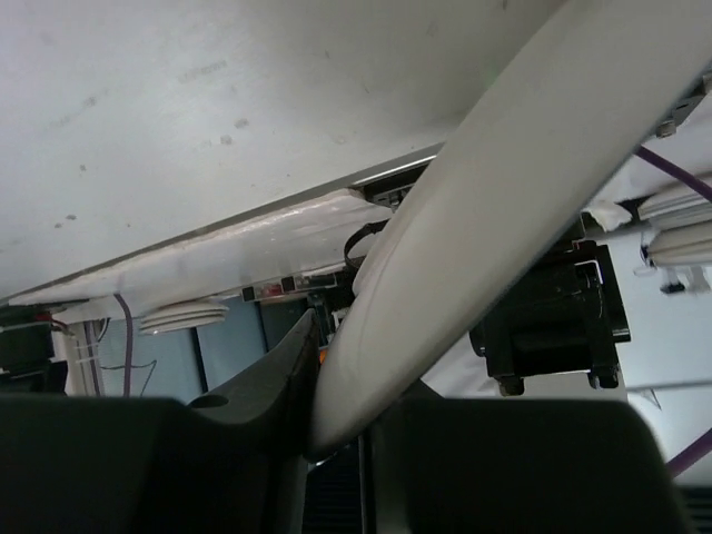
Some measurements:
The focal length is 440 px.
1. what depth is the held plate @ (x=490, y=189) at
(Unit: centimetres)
7.1 cm.
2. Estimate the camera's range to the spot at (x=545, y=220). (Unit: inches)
2.6 in.
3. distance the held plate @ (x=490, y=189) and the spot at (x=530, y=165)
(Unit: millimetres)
7 mm.
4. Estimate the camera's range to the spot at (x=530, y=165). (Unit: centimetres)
6.8 cm.
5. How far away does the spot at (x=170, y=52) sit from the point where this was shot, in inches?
4.6 in.
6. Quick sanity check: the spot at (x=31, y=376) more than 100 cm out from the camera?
No.
